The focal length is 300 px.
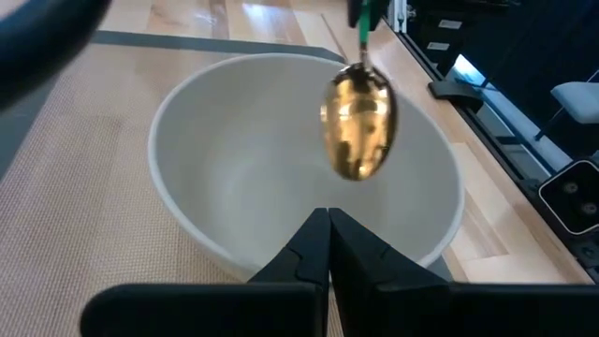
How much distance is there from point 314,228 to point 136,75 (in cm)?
25.8

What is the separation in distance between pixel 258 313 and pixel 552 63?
2206 millimetres

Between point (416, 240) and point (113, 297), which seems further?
point (416, 240)

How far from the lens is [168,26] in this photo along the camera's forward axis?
0.333m

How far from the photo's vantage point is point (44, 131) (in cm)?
21.0

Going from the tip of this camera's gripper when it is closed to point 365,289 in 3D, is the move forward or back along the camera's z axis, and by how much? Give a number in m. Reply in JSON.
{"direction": "back", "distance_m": 0.045}

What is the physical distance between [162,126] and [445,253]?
0.622ft

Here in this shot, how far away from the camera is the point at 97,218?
0.578 feet

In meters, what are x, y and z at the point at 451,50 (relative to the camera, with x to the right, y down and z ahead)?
(0.295, -0.239, 0.592)

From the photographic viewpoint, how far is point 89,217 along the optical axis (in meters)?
0.176

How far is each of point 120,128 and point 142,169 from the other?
46 mm

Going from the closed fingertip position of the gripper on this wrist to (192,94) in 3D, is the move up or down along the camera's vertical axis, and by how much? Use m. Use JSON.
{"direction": "up", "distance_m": 0.060}

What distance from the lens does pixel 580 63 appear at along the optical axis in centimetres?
153.1

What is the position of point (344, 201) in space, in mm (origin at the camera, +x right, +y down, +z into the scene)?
(28, 20, 199)

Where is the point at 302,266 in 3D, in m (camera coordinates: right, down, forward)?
(0.000, 0.020, 0.065)

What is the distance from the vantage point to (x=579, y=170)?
0.720 ft

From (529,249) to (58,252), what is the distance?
0.988ft

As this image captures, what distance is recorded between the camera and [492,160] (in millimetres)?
281

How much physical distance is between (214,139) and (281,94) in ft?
0.169

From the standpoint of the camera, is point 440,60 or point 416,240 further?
point 440,60

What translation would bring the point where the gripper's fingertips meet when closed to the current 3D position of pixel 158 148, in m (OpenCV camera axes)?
(-0.072, -0.029, 0.022)

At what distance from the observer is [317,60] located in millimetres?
192

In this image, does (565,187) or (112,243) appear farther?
(565,187)

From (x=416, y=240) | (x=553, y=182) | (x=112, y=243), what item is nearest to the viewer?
(x=416, y=240)

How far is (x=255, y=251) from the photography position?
17.2cm

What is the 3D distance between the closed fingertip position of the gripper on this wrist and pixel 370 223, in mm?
84

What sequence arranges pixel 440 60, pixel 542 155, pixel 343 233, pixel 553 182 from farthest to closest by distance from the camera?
pixel 542 155, pixel 440 60, pixel 553 182, pixel 343 233
